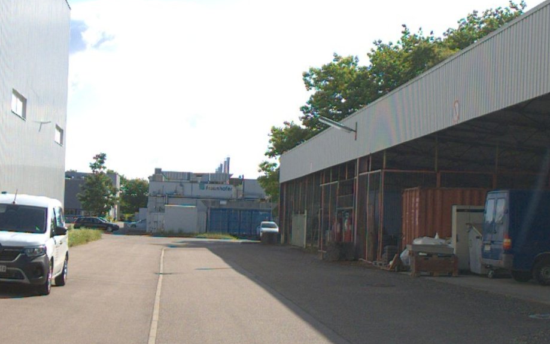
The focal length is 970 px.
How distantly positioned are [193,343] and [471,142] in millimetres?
32125

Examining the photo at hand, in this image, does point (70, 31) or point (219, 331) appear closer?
point (219, 331)

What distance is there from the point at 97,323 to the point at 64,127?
5030cm

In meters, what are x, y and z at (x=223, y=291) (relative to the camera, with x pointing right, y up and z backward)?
(-1.11, -2.46, -20.74)

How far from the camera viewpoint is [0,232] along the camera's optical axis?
17568 millimetres

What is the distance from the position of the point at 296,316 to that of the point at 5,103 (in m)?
27.3

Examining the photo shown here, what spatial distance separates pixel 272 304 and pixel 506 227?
30.1ft

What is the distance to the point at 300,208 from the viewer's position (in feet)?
186

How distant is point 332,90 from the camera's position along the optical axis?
7256 centimetres

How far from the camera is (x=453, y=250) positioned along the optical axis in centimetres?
2789

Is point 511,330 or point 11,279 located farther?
point 11,279

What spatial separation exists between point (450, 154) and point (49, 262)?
35.5m

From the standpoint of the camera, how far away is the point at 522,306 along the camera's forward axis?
17757mm

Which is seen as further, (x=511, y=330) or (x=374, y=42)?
(x=374, y=42)

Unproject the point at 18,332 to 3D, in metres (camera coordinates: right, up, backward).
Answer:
(-3.30, -1.97, -12.17)

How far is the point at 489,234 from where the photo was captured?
25834mm

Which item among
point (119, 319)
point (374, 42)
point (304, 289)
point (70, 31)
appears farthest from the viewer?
point (374, 42)

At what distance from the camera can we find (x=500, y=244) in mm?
24924

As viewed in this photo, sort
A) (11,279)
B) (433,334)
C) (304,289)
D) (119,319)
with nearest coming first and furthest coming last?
(433,334)
(119,319)
(11,279)
(304,289)

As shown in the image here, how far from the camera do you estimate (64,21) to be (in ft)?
197

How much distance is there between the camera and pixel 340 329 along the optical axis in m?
13.7

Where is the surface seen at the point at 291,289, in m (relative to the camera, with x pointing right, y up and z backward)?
(0.35, -2.46, -21.14)

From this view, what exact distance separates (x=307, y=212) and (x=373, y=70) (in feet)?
71.1
